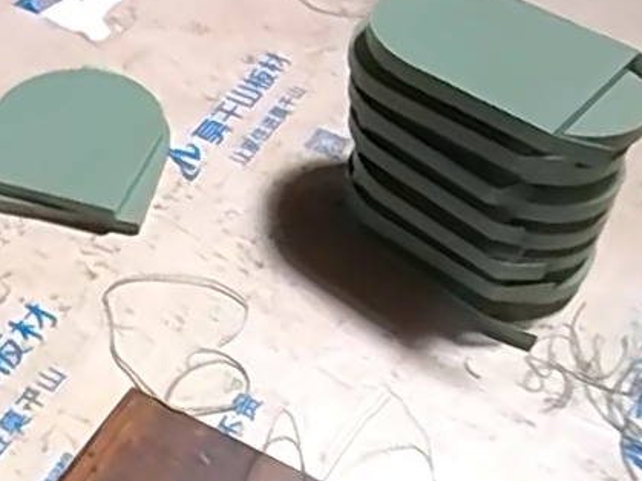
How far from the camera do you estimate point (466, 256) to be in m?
0.649

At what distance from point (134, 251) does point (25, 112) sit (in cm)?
16.6

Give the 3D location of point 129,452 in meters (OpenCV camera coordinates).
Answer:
(-0.123, 0.136, 0.558)

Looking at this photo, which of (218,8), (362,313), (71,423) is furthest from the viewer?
(218,8)

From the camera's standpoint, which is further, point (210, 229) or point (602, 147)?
point (210, 229)

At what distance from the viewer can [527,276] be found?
0.644 m

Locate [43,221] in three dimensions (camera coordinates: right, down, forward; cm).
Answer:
(-22.3, -1.5, 69.6)

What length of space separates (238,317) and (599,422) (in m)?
0.270

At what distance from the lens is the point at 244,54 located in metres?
0.904

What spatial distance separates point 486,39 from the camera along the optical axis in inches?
28.46

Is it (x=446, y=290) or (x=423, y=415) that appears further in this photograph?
(x=446, y=290)

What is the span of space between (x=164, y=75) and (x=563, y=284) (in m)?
0.435

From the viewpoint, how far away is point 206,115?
2.727 feet

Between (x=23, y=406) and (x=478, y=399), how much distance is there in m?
0.315

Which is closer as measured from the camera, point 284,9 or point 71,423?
point 71,423

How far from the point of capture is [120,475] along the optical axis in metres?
0.546

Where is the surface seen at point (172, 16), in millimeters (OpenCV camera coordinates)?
(-161, -243, 938)

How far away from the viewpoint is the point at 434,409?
2.023 ft

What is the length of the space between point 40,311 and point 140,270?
0.275 ft

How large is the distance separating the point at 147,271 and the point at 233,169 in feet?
0.457

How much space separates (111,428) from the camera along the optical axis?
569mm

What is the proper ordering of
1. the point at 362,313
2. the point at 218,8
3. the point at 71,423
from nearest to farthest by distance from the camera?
the point at 71,423, the point at 362,313, the point at 218,8

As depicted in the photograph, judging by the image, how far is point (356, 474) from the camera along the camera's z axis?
1.886ft
